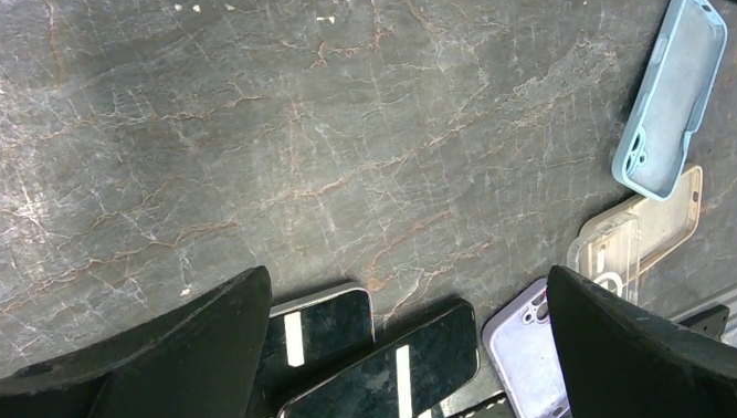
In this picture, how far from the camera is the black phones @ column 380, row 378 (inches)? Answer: about 11.8 inches
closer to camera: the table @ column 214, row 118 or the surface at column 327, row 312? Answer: the table @ column 214, row 118
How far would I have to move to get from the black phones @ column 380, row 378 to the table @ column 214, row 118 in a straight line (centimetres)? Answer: about 18.2 centimetres
